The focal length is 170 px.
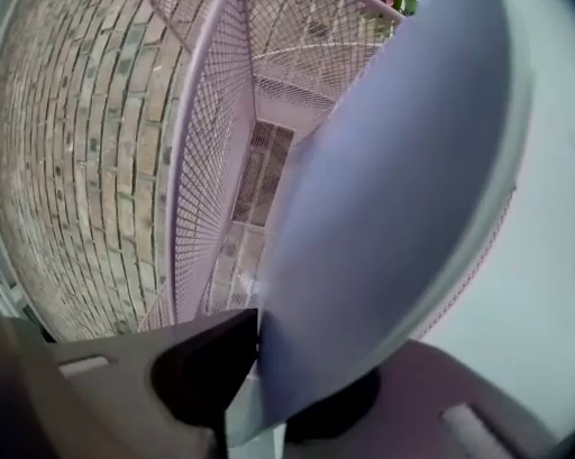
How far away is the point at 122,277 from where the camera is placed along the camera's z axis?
15.64 inches

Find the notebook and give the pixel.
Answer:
(388, 199)

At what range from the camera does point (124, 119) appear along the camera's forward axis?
235mm

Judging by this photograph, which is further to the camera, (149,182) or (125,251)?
(125,251)

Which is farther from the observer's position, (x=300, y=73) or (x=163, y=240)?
(x=163, y=240)

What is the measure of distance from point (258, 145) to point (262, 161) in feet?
0.109

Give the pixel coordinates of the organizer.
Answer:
(208, 108)

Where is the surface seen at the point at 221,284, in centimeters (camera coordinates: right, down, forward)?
(-18.8, 16.2, 45.9)

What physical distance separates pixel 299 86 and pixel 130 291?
77.0 centimetres

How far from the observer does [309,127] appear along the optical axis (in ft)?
1.054

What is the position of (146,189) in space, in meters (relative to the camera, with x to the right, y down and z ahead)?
(-0.327, -0.095, 0.313)

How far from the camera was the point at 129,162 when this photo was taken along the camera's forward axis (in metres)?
0.278

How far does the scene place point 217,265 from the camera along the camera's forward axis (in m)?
0.429

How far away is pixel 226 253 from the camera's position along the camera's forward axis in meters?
0.417

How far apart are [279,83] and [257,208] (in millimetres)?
269

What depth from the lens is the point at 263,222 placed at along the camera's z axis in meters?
0.397

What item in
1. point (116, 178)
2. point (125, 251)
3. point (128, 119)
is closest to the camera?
point (128, 119)

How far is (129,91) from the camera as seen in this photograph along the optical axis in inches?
8.35

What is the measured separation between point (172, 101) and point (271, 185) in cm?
28.2
